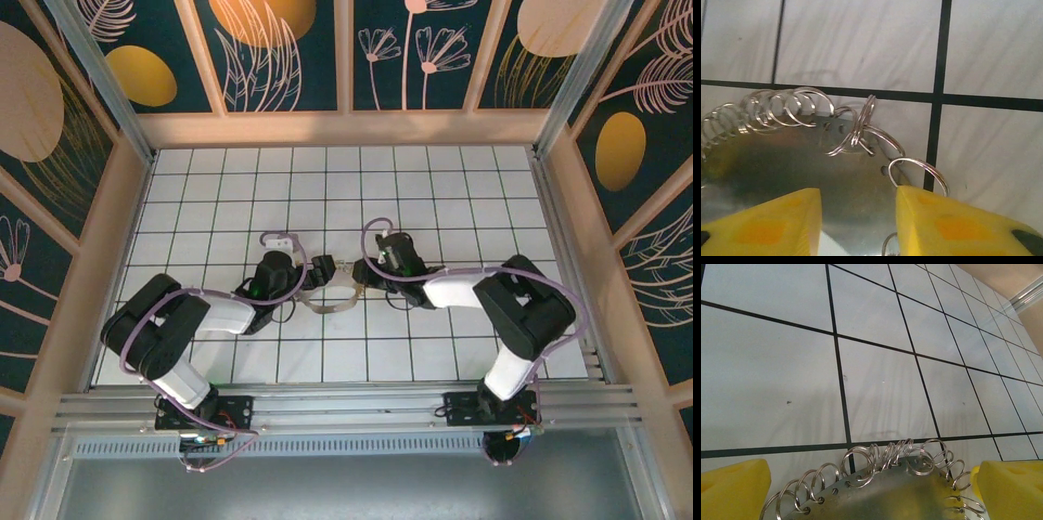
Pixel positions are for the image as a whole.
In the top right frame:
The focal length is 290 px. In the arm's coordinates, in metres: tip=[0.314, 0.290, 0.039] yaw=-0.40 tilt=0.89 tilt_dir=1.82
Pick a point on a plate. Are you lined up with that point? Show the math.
Plate: pixel (787, 158)
Going straight down, the gripper lands at: (895, 193)
Gap right in the picture ≈ -0.063 m
Gap up in the picture ≈ 0.015 m
Picture right, in the arm's axes = (cos(yaw), sin(yaw)) = (cos(-0.40), sin(-0.40)) = (0.921, -0.389)
Picture up, in the arm's axes = (-sin(yaw), cos(yaw)) = (0.389, 0.921)
Move = gap right × picture right + gap up × picture up = -0.063 × (0.921, -0.389) + 0.015 × (0.389, 0.921) = (-0.052, 0.038) m
New position = tip + move = (0.314, 0.290) + (-0.052, 0.038) = (0.262, 0.328) m
Distance to move = √((-0.052)² + 0.038²) = 0.064 m
Lined up (within 0.02 m)? 0.064 ≥ 0.02, so no
